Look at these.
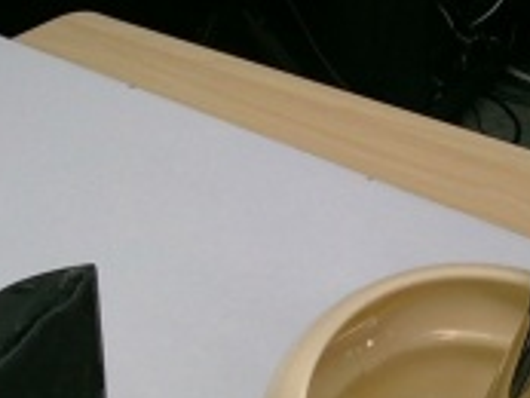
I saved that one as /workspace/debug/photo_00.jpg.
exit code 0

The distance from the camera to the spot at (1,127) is 0.449 metres.
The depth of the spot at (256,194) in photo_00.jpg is 0.362 metres.
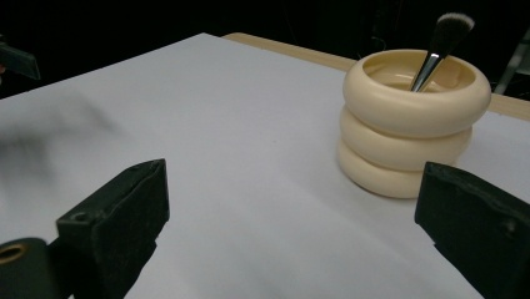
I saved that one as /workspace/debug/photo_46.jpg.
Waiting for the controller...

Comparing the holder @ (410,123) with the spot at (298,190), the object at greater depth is the spot at (298,190).
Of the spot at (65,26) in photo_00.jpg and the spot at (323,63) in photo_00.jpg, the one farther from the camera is the spot at (323,63) in photo_00.jpg.
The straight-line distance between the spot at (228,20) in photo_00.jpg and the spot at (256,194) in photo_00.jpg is 1.161 metres.
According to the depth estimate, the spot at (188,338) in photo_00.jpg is 0.290 metres from the camera.
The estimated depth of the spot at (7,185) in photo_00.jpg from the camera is 0.398 metres.
